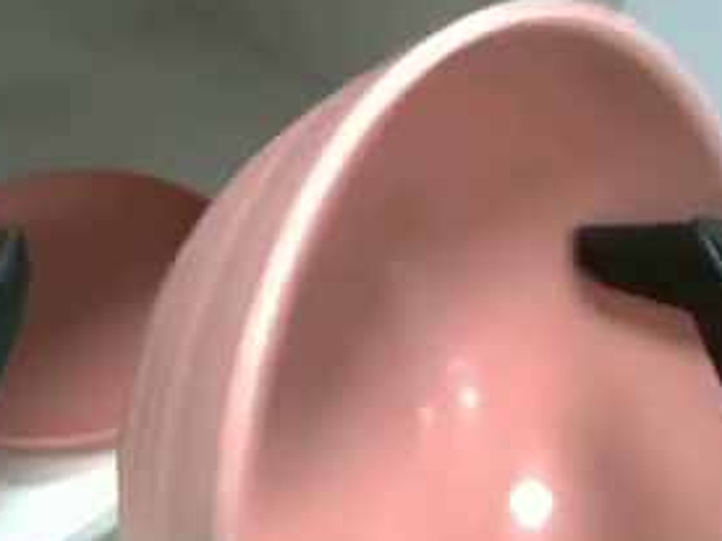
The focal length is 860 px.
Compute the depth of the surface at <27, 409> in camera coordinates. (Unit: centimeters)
34.3 cm
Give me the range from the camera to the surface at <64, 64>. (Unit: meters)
0.583 m
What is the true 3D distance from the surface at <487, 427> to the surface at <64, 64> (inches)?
18.9 in
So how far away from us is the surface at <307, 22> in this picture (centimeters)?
55.2 cm
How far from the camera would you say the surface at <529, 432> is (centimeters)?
20.6 cm
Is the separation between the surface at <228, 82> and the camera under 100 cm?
Yes
